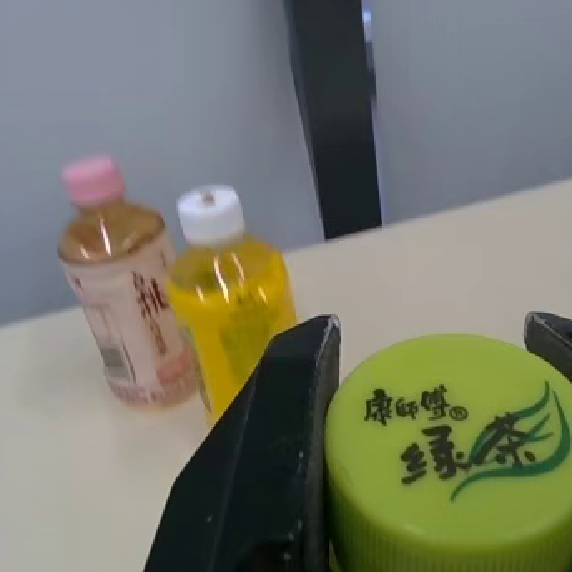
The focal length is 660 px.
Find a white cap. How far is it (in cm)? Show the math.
Position in the image: (212, 216)
Edge pixels: (178, 218), (241, 212)
Size in pixels = sqrt((241 - 178)**2 + (218 - 212)**2) = 63 px
True size ~ 2.9 cm
Depth = focal length * true size / size in pixels = 660 * 2.9 / 63 = 30.4 cm
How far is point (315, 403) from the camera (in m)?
0.073
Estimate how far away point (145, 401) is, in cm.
40.2
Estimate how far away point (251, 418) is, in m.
0.071
